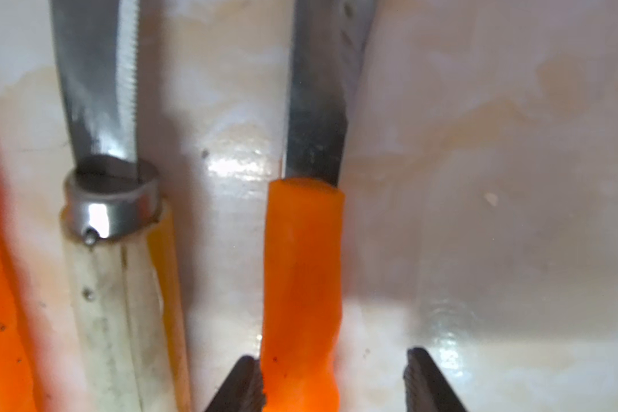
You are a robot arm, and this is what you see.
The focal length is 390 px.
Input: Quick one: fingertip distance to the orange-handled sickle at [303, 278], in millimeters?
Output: 30 millimeters.
